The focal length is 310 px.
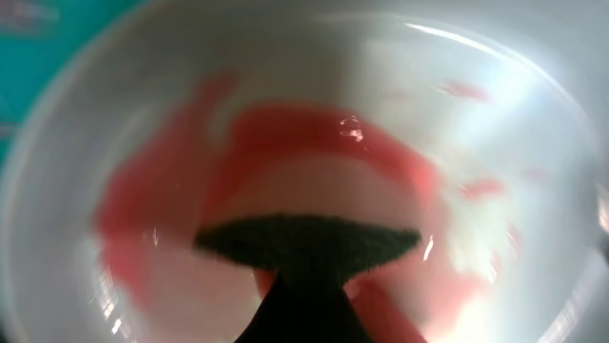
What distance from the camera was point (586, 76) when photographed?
78mm

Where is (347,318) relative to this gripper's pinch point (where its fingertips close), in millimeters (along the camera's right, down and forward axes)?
(10, -4, -32)

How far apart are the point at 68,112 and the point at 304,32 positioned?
6.3 cm

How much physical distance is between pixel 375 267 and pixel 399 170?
0.104 feet

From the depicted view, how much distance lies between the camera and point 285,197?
0.282ft

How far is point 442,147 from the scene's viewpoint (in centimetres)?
8.3

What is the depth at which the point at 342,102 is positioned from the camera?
3.15 inches

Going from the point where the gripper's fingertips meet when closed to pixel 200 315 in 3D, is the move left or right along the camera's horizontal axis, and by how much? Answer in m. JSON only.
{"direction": "left", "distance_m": 0.033}

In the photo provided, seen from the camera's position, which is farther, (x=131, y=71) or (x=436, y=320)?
(x=436, y=320)

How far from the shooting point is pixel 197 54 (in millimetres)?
76

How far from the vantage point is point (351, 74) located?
0.253 feet

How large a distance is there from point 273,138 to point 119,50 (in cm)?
4.3

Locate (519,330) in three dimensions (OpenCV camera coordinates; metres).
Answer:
(0.073, 0.054, 0.105)

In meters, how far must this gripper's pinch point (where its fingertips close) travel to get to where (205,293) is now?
0.031

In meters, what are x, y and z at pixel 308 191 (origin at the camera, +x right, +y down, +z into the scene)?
(0.001, 0.005, 0.085)

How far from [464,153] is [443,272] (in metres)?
0.039

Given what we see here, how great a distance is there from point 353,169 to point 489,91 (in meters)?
0.040

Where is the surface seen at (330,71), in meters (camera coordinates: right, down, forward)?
(0.006, -0.025, 0.077)

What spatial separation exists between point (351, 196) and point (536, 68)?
0.057 m

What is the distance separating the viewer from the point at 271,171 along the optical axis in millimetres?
85

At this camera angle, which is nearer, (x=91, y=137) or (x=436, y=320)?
(x=91, y=137)

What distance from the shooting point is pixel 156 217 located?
0.090 m

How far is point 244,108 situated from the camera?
8.1cm
